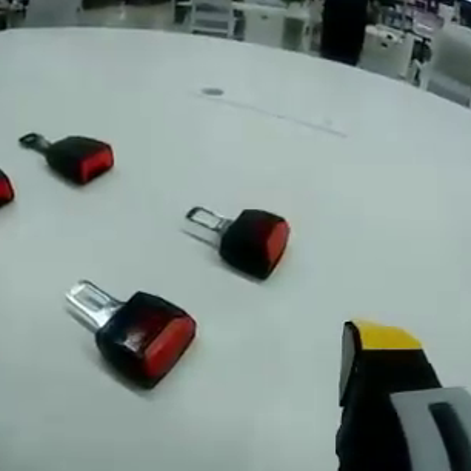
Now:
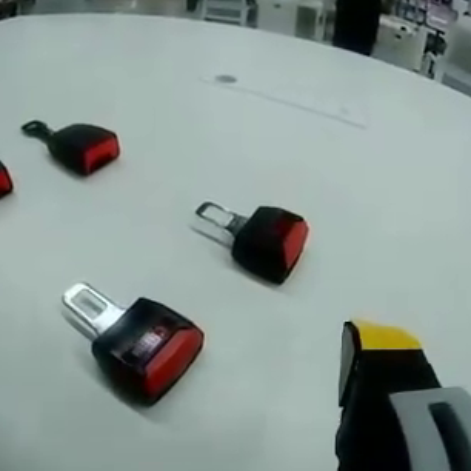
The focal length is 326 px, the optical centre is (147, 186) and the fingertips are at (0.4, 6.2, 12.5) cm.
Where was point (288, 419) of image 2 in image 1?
[279, 401]
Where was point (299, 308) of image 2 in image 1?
[284, 300]
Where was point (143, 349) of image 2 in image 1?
[141, 337]
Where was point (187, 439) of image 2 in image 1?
[184, 421]
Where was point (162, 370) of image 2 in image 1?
[160, 355]
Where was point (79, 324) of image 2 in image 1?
[82, 317]
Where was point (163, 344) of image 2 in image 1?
[160, 331]
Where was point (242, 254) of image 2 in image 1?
[229, 253]
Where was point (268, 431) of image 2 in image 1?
[263, 416]
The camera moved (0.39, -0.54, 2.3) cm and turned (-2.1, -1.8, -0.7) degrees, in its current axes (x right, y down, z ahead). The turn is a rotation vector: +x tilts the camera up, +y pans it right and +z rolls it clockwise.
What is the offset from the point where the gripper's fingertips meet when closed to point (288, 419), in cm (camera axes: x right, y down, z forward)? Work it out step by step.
In image 1: (279, 401)
Lens distortion: too large to triangulate
Estimated depth ≈ 14.3 cm
Right of the camera ≈ 8.4 cm
Down from the camera ≈ 13.9 cm
From the fingertips = (right, down, depth) - fingertips = (8.4, 13.9, 14.3) - (0.4, 6.2, 12.5) = (8.0, 7.7, 1.8) cm
Between the fingers? no
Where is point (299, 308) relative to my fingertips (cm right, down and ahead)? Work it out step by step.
In image 1: (284, 300)
Lens distortion: too large to triangulate
Estimated depth ≈ 20.9 cm
Right of the camera ≈ 11.2 cm
Down from the camera ≈ 9.0 cm
From the fingertips = (right, down, depth) - fingertips = (11.2, 9.0, 20.9) - (0.4, 6.2, 12.5) = (10.8, 2.8, 8.4) cm
Between the fingers? no
